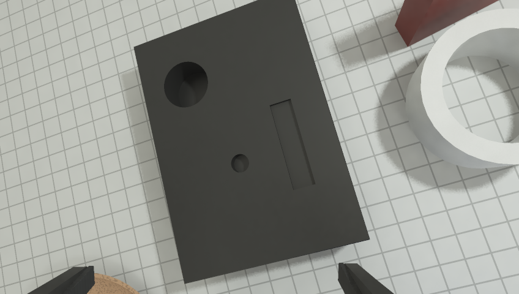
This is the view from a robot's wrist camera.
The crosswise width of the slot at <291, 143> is 1.6 cm.
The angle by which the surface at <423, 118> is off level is 90°.
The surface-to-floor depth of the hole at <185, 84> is 2.7 cm.
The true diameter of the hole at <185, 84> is 3.7 cm.
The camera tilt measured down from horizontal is 76°.
